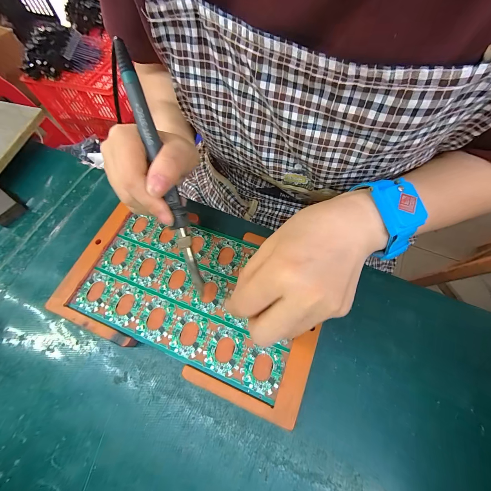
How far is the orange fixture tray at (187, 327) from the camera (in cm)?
22.0
